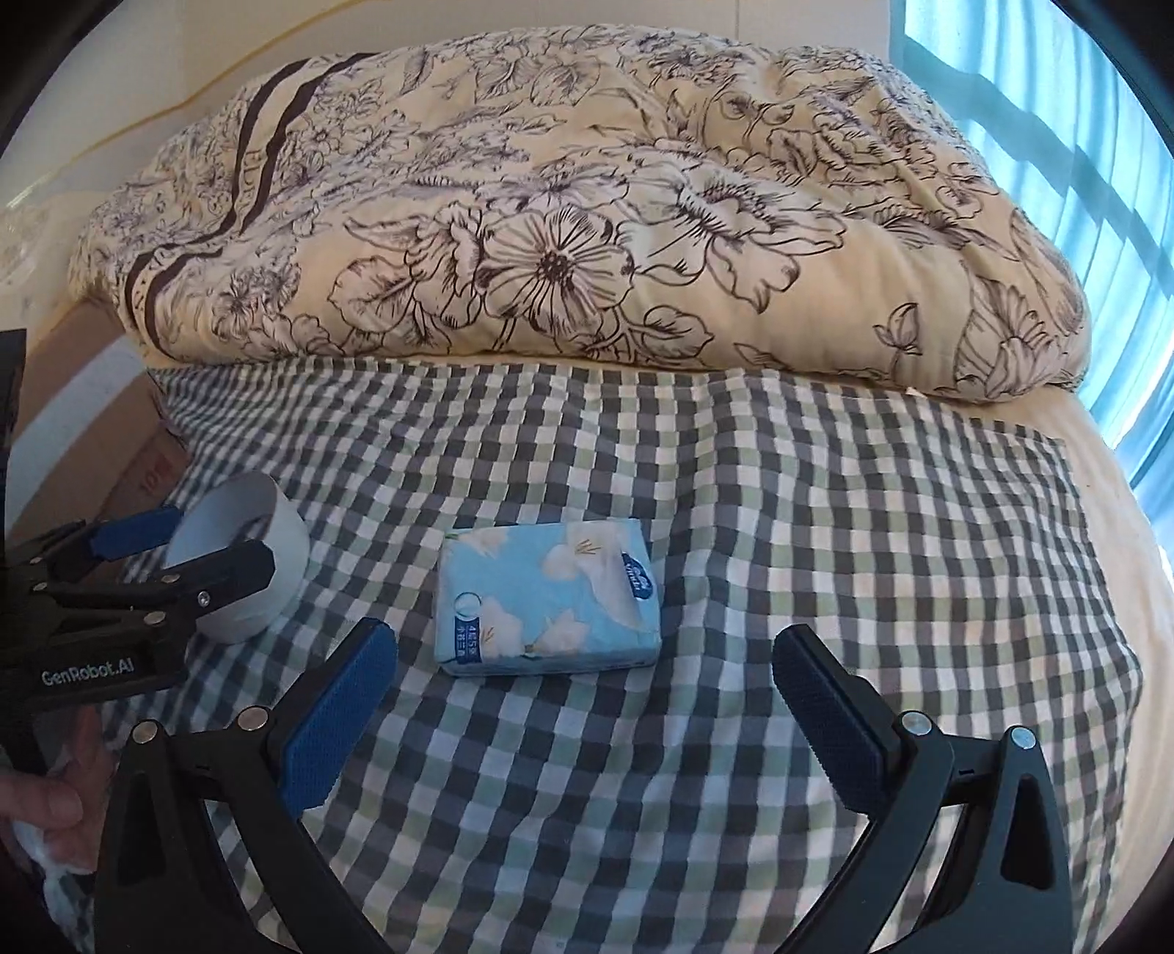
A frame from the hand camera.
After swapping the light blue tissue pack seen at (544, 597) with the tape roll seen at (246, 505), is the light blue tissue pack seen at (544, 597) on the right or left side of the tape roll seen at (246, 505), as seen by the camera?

Left.

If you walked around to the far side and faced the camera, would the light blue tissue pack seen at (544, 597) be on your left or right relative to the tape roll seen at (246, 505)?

Left.

